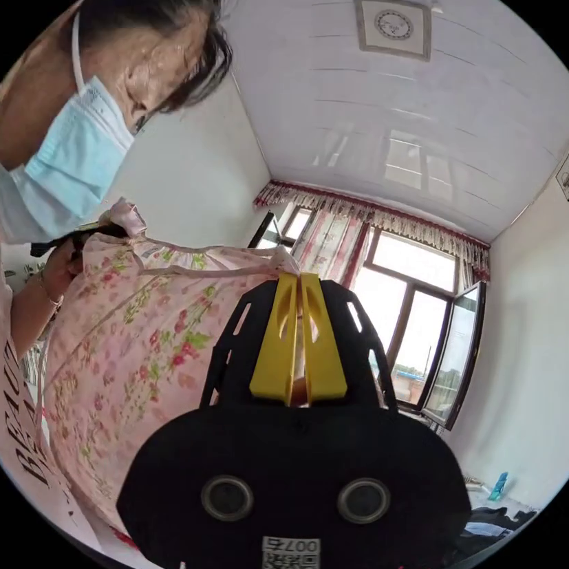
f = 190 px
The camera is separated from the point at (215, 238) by 2.04 m.
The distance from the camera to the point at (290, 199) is 2.35 m.
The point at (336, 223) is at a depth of 2.14 m.
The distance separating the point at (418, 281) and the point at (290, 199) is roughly 1.89 m.
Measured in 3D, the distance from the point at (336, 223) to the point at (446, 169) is 1.34 m.
